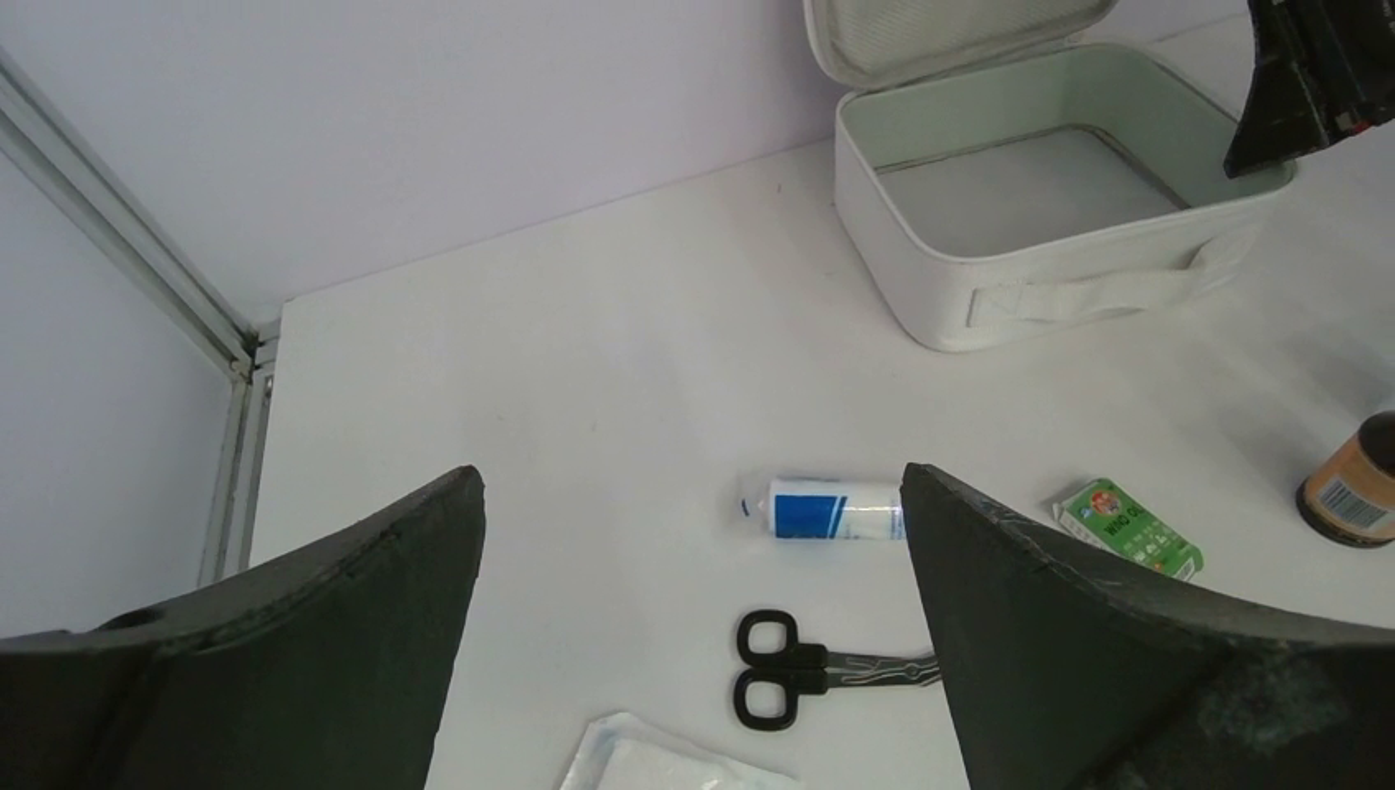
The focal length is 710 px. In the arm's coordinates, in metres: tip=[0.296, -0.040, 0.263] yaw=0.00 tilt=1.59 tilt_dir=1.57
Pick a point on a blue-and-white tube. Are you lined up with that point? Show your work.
Blue-and-white tube: pixel (806, 509)
Where the gripper would land if it went straight down: (777, 775)
Gap right in the picture ≈ 0.027 m
Gap up in the picture ≈ 0.128 m
Picture right, in the arm's axes = (cos(yaw), sin(yaw)) = (cos(0.00), sin(0.00)) = (1.000, 0.000)
Picture up, in the arm's axes = (-sin(yaw), cos(yaw)) = (0.000, 1.000)
Move = gap right * picture right + gap up * picture up = 0.027 * (1.000, 0.000) + 0.128 * (0.000, 1.000) = (0.027, 0.128) m
Goal = tip + move = (0.296, -0.040) + (0.027, 0.128) = (0.323, 0.088) m
Length of the move = sqrt(0.027^2 + 0.128^2) = 0.131 m
Lined up (within 0.02 m)? 0.131 >= 0.02, so no
